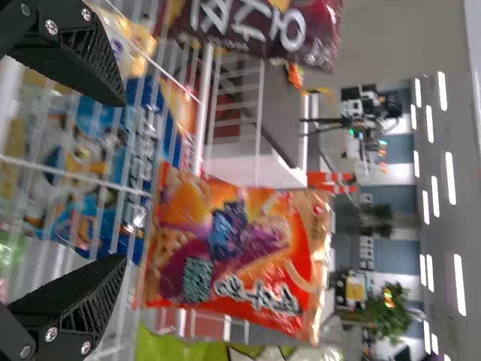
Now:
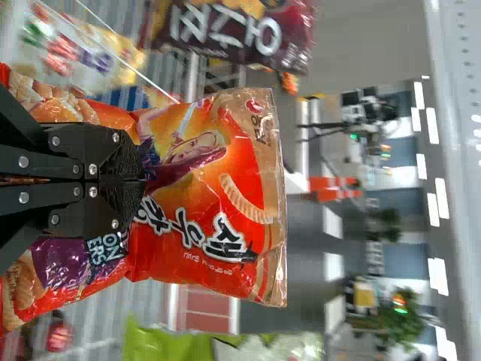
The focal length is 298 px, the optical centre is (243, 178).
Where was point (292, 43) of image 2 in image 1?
[318, 39]
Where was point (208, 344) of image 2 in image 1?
[224, 353]
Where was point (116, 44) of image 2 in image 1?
[126, 30]
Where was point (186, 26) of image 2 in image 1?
[206, 15]
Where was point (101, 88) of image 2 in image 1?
hidden
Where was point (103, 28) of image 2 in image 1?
[114, 13]
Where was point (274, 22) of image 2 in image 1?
[300, 16]
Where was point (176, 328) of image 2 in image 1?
[184, 333]
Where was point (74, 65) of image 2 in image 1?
hidden
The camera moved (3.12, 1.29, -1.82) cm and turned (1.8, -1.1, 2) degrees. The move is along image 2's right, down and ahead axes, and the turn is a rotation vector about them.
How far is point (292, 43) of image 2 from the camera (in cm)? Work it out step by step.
In image 1: (318, 39)
Lens distortion: small
Corrected for the turn = (318, 39) rotated by (-1.8, 1.1, -2) degrees = (318, 47)
Shift in x = 318 - 292 = 26 px
Pixels from centre = 318 - 243 = 75 px
Depth = (focal length * move right - pixels from centre * move ahead) / shift = (298 * 3.12 - 75 * (-1.82)) / 26 = (929.76 - (-136.5)) / 26 = 1066.26 / 26 = 41.0 cm
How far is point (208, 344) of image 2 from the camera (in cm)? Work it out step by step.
In image 1: (224, 353)
Lens distortion: small
Corrected for the turn = (224, 353) rotated by (-1.8, 1.1, -2) degrees = (236, 366)
Shift in x = 236 - 208 = 28 px
Pixels from centre = 236 - 243 = -7 px
Depth = (focal length * move right - pixels from centre * move ahead) / shift = (298 * 3.12 - (-7) * (-1.82)) / 28 = (929.76 - 12.74) / 28 = 917.02 / 28 = 32.8 cm
